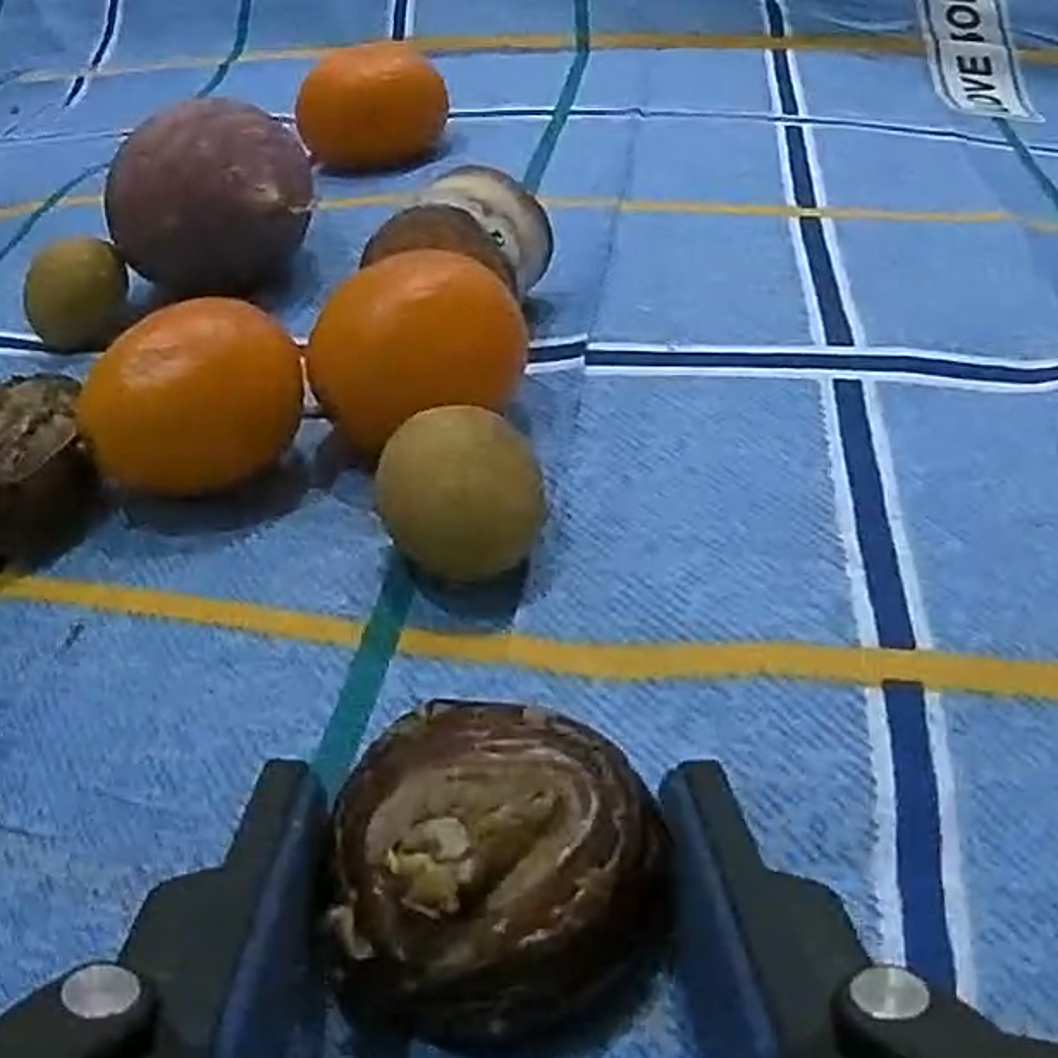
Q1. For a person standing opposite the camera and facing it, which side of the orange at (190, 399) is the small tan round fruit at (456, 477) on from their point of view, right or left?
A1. left

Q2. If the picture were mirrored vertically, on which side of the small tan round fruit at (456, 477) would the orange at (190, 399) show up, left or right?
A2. left

